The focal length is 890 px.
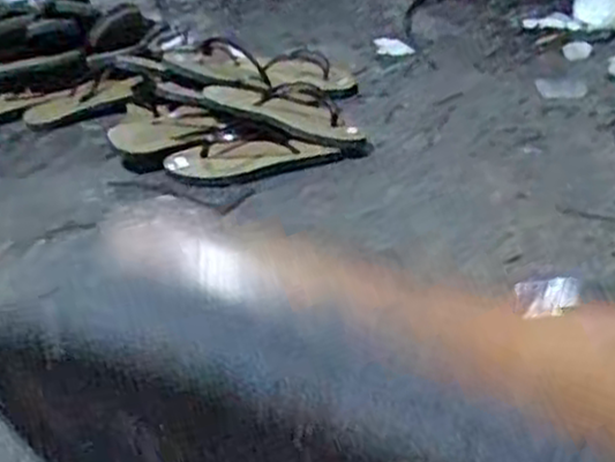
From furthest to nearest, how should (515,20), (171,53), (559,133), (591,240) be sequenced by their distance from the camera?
(515,20)
(171,53)
(559,133)
(591,240)

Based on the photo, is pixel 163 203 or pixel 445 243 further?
pixel 163 203

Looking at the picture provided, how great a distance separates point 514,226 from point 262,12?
0.88 meters

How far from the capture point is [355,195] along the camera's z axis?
3.650ft

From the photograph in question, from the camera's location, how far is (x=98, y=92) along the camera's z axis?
1391mm

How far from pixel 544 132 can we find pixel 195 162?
48.7cm

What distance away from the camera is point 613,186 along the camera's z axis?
1.10 meters

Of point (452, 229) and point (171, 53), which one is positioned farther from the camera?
point (171, 53)

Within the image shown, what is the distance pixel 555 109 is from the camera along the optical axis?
4.296 feet

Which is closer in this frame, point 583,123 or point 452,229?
point 452,229

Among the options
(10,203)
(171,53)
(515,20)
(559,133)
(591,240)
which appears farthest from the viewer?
(515,20)

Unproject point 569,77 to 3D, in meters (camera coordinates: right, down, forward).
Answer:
(0.414, -0.242, 1.412)

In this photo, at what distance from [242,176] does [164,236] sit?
0.527 feet

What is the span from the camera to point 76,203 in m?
1.13

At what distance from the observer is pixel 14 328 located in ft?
3.05

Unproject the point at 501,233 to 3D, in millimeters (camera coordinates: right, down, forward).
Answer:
(222, 3, 1014)

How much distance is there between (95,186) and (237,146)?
193mm

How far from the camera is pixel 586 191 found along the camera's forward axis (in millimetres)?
1095

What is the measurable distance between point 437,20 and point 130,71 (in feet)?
1.98

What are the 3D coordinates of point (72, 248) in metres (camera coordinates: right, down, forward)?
(-0.279, 0.021, 1.057)

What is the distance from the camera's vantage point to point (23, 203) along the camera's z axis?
111.9cm

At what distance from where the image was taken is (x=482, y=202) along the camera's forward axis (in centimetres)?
107.5

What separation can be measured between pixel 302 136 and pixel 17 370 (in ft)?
1.72
